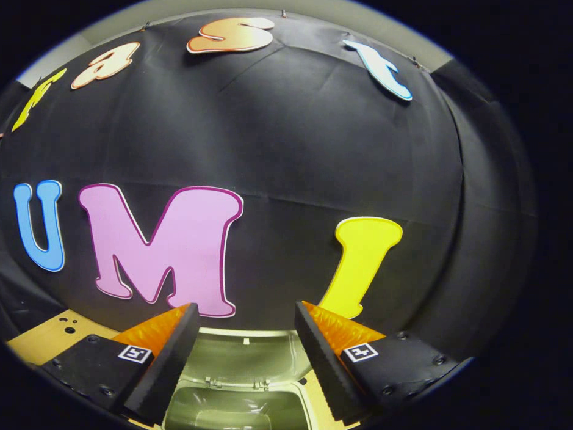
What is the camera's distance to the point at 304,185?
0.321 m

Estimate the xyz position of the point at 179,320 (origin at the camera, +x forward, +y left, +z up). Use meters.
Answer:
(0.094, 0.064, -0.077)

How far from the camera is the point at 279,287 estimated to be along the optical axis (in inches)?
13.92

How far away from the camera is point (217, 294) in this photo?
1.102 ft

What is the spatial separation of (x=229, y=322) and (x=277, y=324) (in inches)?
4.30

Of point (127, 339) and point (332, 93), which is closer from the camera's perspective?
point (127, 339)

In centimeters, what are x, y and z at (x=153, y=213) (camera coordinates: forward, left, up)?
(28.2, 22.6, 0.5)

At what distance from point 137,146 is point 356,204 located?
411 mm

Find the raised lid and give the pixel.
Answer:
(246, 356)

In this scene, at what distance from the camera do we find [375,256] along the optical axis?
0.370 m

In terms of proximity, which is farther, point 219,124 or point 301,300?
point 301,300

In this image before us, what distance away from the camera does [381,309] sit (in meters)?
0.428

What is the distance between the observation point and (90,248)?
0.260 m

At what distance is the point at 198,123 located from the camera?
0.273 metres

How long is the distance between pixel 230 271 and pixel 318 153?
0.280 meters

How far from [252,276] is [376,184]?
0.994ft

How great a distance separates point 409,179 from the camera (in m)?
0.359

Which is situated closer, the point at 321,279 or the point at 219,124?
the point at 219,124

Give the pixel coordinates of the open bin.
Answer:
[239, 411]
